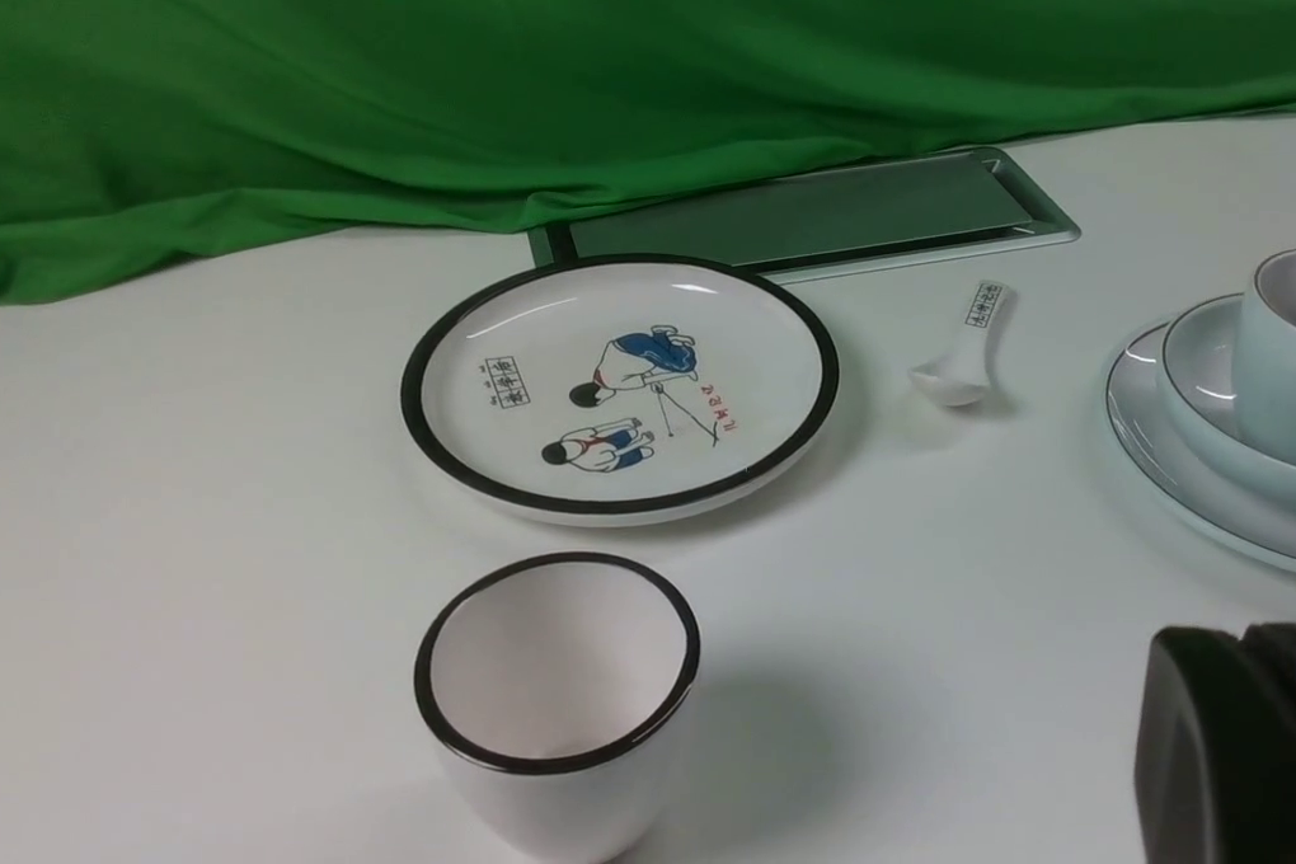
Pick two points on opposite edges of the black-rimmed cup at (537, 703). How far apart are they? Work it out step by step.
Physical size ≈ 7.3 cm
Edge pixels: (413, 685), (687, 725)
Size in pixels = √((687 - 413)² + (725 - 685)²) = 277 px
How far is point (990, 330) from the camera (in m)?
0.57
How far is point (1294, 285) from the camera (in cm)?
47.3
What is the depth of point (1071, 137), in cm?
75.3
